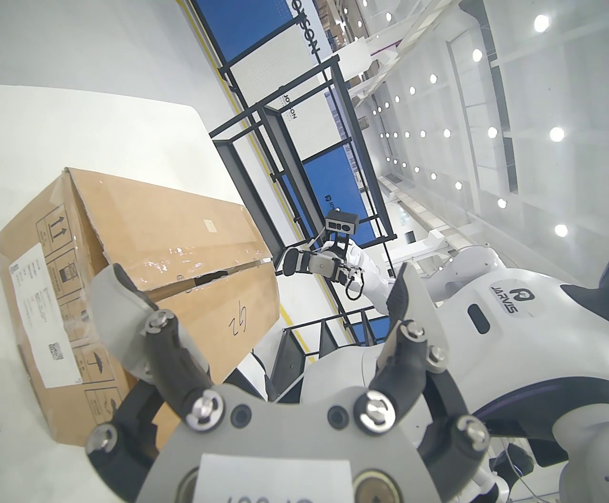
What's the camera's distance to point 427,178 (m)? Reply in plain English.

Looking through the camera, point 427,178 is about 5.918m away.

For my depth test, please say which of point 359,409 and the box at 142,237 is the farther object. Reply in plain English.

Depth comparison of point 359,409 and the box at 142,237: the farther is the box at 142,237.

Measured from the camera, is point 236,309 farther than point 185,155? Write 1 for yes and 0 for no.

0

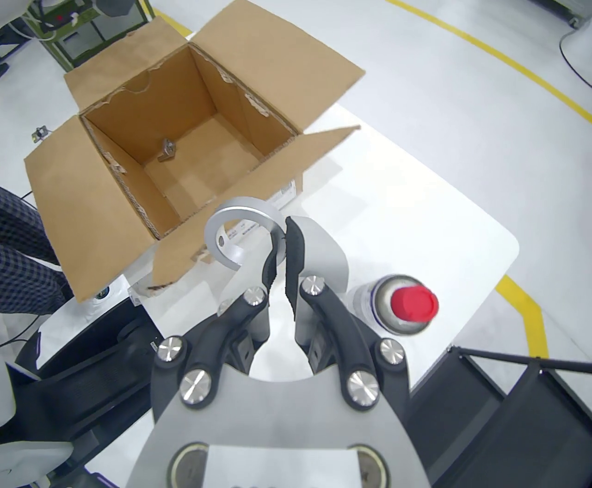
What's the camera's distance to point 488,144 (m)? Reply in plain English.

Looking through the camera, point 488,144 is about 1.173m away.

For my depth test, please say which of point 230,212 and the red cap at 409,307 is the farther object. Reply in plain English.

Depth comparison of point 230,212 and the red cap at 409,307: the farther is the red cap at 409,307.

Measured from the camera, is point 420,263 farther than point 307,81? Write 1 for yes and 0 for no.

1

